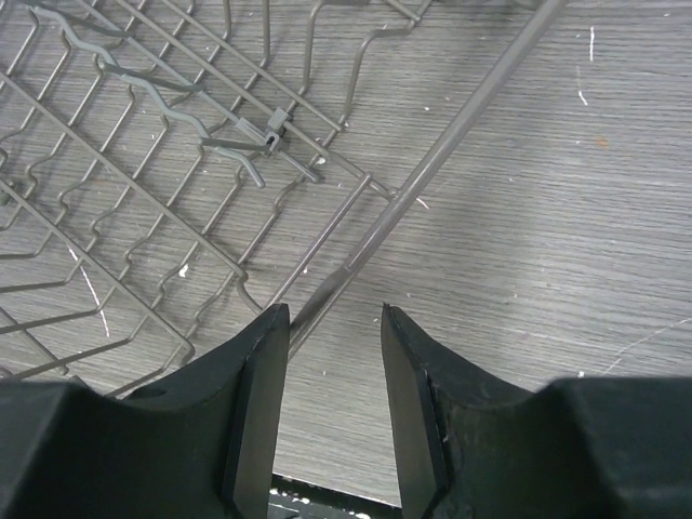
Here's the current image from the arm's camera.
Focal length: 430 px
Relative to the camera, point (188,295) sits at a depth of 27 cm.
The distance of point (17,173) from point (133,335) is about 14 cm.
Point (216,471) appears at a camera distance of 7 cm.
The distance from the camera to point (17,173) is 29 cm.
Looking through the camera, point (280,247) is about 25 cm away.
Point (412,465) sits 9 cm from the camera.
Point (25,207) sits 28 cm from the camera.
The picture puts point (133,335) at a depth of 27 cm.
